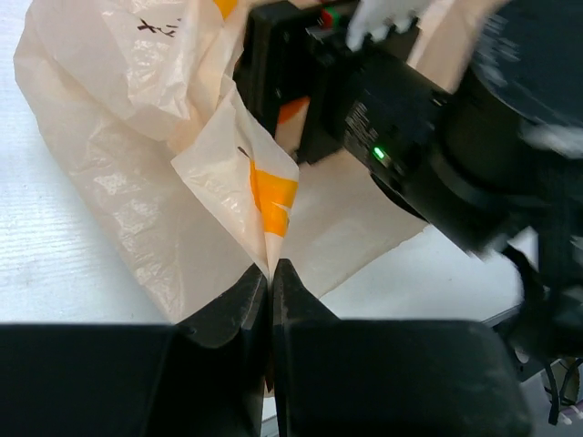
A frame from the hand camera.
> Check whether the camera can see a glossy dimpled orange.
No
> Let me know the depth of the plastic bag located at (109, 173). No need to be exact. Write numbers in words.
Twenty-two centimetres
